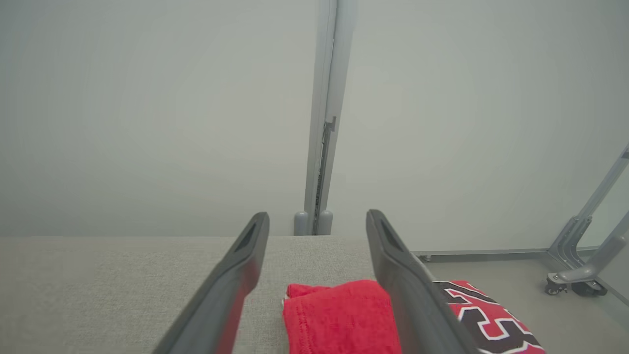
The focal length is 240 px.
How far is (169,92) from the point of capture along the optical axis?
1.642 ft

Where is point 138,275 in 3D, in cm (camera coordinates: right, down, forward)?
(-22.7, 10.1, 30.9)

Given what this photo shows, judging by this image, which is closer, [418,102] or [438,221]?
[418,102]

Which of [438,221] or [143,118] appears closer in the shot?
[143,118]

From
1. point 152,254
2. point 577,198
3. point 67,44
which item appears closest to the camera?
point 152,254

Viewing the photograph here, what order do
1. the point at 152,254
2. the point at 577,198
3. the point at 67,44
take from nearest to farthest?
the point at 152,254
the point at 67,44
the point at 577,198

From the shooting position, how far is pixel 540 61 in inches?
19.35

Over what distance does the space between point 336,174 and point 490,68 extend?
400mm

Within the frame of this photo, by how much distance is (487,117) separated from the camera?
0.551 metres

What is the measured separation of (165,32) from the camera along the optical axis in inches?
17.66

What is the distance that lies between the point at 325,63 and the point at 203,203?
1.465 ft

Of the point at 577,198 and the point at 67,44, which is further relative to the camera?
the point at 577,198

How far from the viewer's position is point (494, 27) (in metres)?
0.463

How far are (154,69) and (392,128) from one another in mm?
520

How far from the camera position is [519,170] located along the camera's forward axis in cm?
61.6

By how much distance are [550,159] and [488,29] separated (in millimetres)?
378

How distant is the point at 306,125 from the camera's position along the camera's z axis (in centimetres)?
55.5

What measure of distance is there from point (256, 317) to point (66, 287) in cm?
24.6

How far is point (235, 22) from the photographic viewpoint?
0.449 m

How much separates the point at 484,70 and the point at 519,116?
0.150 m

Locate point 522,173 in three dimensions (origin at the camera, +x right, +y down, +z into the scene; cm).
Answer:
(54.5, -6.1, 62.0)

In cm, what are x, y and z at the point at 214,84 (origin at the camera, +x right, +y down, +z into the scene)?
(-20.9, -23.3, 50.0)

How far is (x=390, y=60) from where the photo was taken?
0.491 meters
